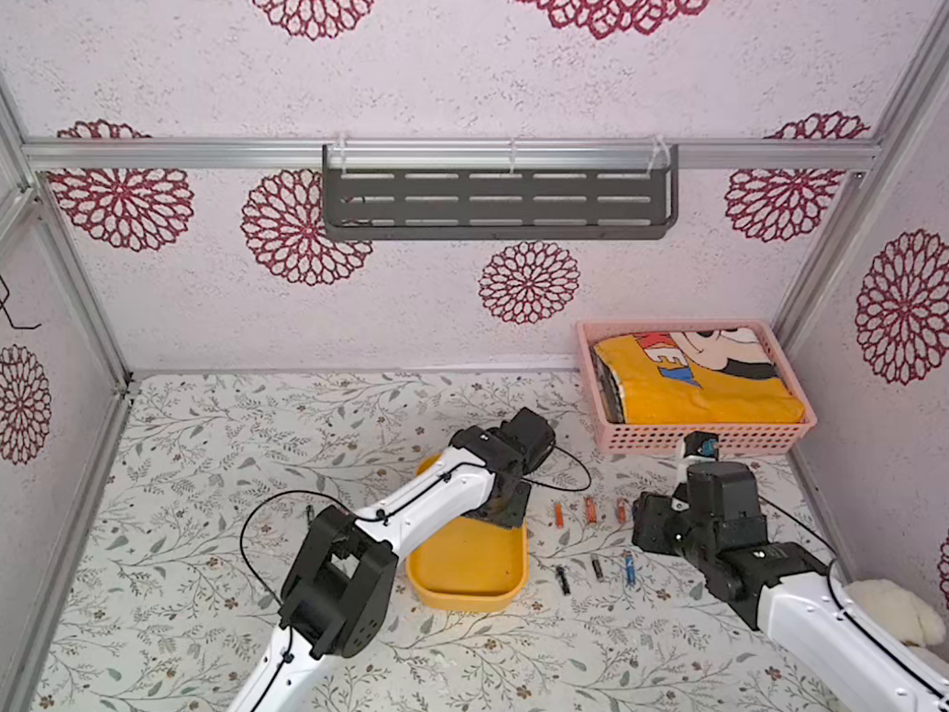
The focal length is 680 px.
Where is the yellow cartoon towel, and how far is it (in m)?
(700, 376), 1.132 m
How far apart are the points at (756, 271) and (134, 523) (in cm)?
108.8
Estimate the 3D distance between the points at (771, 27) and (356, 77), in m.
0.52
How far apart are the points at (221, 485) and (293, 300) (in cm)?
33.6
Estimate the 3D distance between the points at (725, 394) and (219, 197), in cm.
84.6
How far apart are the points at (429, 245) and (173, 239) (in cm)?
40.4
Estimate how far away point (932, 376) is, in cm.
90.6
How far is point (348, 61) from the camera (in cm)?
87.4
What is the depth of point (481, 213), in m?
0.96
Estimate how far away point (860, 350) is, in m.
1.04
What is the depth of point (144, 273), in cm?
111.6
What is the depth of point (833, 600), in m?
0.56
